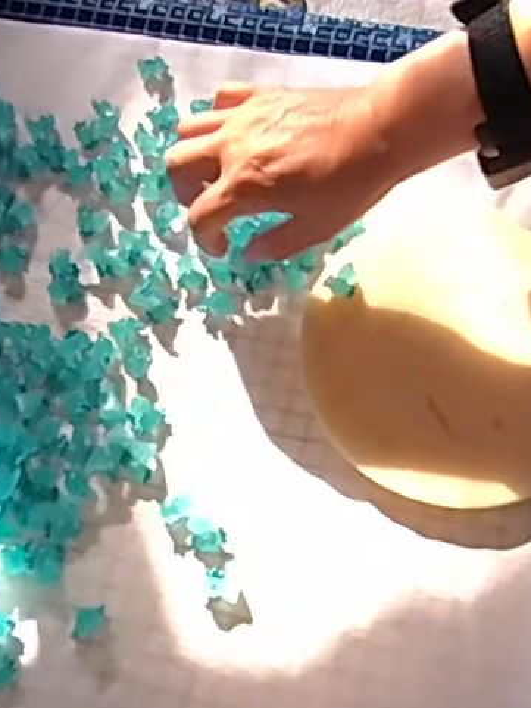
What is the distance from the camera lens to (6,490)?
45.2cm

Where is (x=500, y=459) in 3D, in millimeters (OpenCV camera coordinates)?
(117, 50, 430)

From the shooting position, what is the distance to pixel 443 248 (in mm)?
477

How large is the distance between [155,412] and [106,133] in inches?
7.53

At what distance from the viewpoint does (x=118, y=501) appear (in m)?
0.46

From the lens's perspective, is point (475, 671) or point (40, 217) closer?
point (475, 671)

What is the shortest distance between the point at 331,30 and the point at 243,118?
179 mm

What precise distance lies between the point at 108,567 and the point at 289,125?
0.776 ft

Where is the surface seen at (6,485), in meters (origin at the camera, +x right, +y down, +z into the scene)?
(-0.129, 0.063, 0.452)

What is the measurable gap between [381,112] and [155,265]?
0.18 meters

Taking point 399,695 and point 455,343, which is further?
point 455,343

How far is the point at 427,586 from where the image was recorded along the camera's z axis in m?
0.43

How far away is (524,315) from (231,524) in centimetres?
18.8

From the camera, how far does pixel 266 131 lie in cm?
41.3

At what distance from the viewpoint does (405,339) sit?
463 mm

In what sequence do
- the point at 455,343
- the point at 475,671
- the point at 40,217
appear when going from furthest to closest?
the point at 40,217 > the point at 455,343 > the point at 475,671

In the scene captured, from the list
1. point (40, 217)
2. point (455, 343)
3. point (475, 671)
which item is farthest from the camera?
point (40, 217)

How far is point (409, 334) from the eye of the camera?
46.4cm

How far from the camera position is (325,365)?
458 mm

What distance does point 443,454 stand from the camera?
43.6cm

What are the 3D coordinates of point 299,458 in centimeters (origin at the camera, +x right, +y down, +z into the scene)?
(1.8, 5.2, 45.9)

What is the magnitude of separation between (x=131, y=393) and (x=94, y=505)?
6.0cm
